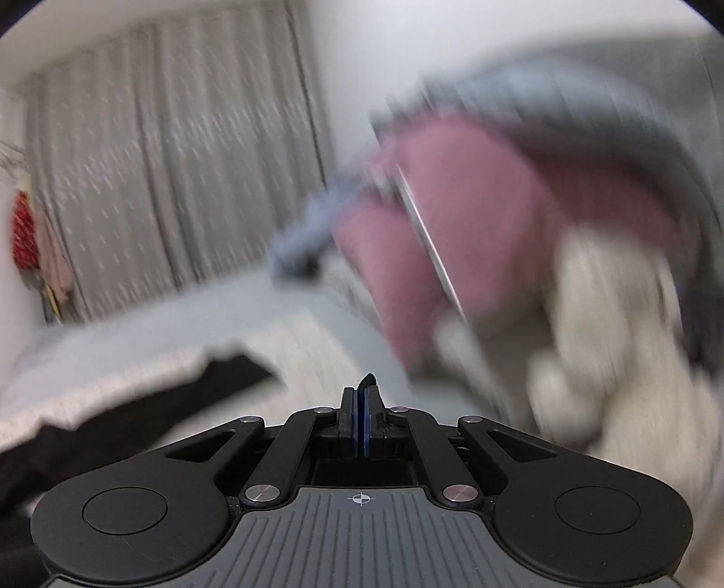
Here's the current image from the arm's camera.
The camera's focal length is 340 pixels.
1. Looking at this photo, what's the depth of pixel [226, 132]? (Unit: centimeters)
Approx. 195.6 centimeters
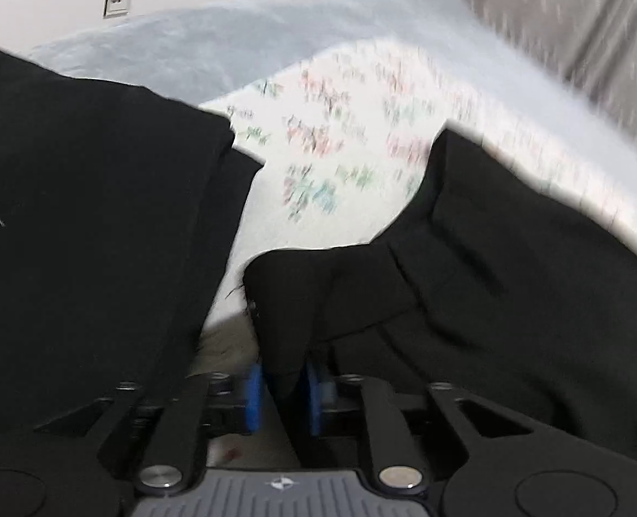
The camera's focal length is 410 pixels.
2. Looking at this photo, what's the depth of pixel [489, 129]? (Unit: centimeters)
Approx. 42.9 centimeters
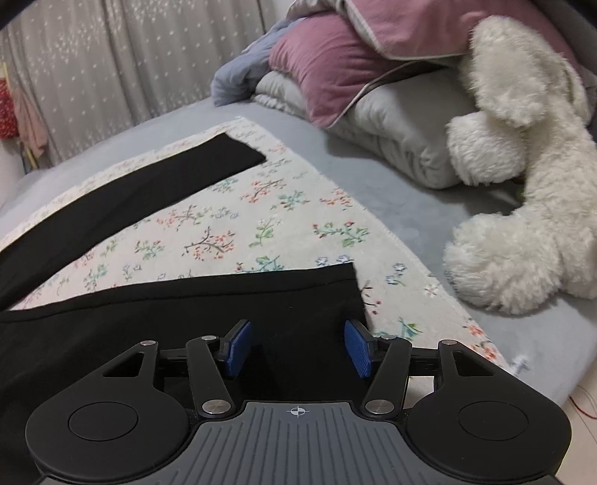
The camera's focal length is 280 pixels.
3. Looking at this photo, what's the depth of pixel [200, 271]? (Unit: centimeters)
Approx. 23.0 centimeters
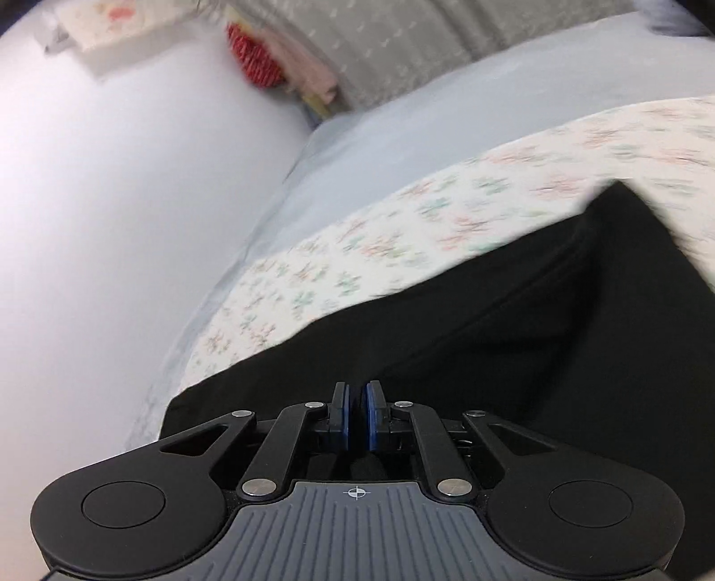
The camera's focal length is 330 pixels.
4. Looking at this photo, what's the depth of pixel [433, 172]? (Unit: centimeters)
Approx. 49.0 centimeters
